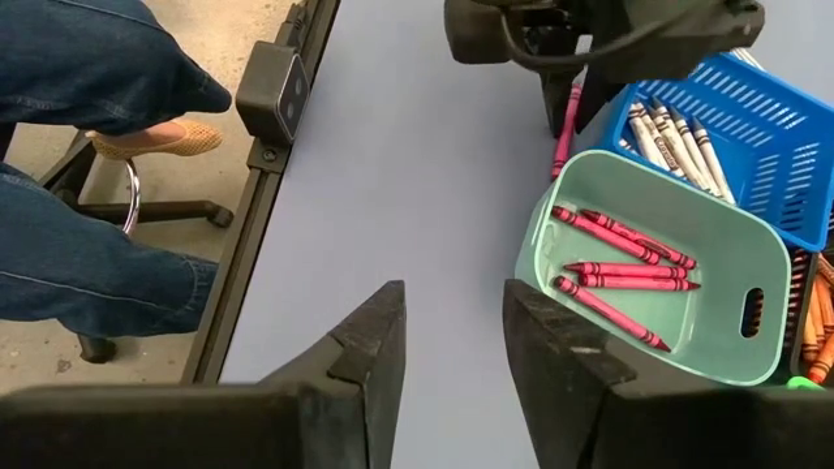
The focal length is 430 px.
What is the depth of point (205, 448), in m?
0.037
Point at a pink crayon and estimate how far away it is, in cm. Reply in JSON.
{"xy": [566, 285], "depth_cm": 28.4}
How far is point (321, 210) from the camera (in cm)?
28.6
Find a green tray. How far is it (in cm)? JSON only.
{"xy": [606, 184], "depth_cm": 27.8}
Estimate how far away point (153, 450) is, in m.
0.037
